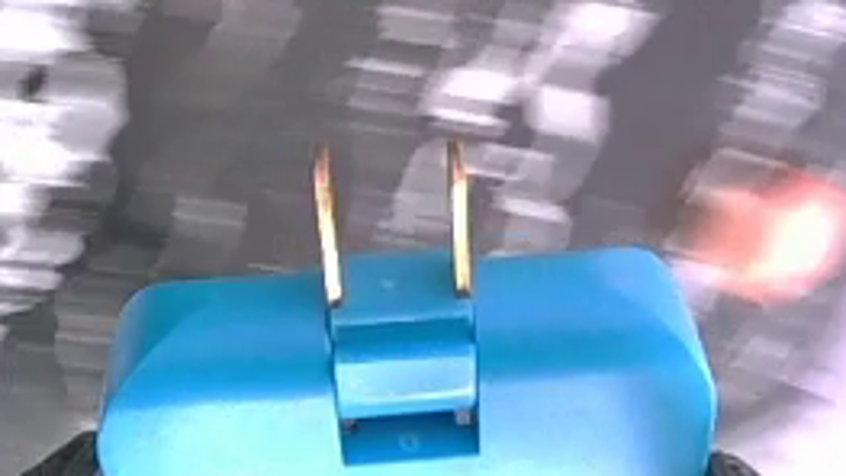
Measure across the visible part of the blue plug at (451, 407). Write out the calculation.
Real span ≈ 6.0 cm
Opposite edges: (102, 429), (712, 391)
Span in pixels = √((712 − 102)² + (429 − 391)²) = 611 px
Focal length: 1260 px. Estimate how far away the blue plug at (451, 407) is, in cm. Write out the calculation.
Depth = focal length × real span / span in pixels = 1260 × 6.0 / 611 = 12.4 cm
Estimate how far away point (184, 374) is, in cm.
12.1
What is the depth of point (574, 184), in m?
0.376
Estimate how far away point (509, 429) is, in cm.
12.5
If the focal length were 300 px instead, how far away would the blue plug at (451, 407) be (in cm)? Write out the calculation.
Depth = focal length × real span / span in pixels = 300 × 6.0 / 611 = 2.9 cm
